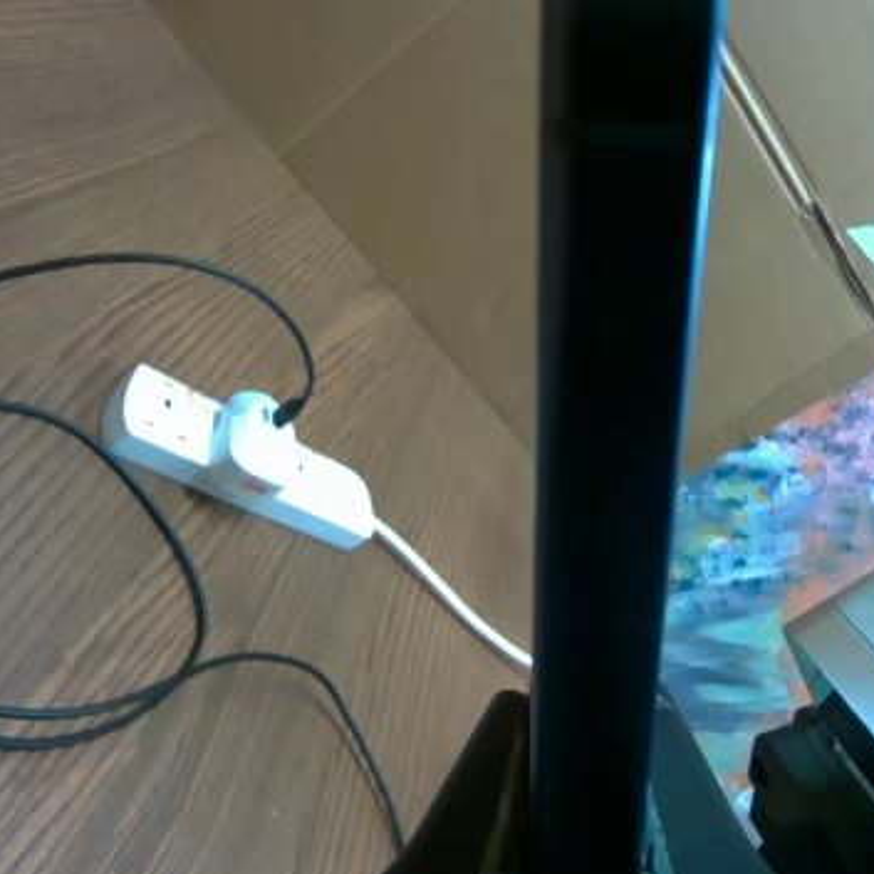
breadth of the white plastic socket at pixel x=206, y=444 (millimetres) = 73
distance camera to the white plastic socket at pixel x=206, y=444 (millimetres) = 509
